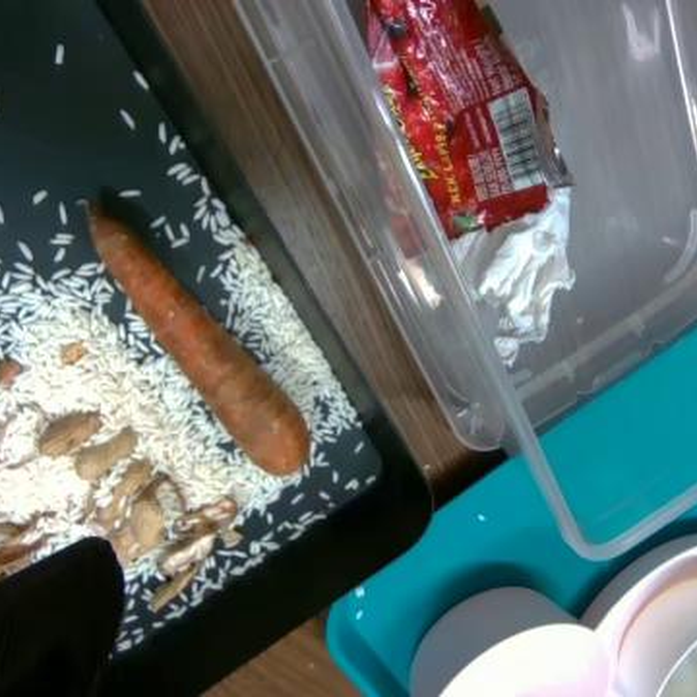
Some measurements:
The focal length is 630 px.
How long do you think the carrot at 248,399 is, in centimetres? I'd say 12.4 cm.
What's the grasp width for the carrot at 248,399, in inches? About 0.8 in across.
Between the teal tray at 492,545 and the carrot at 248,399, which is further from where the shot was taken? It would be the teal tray.
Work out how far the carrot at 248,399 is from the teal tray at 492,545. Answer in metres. Looks like 0.179 m.
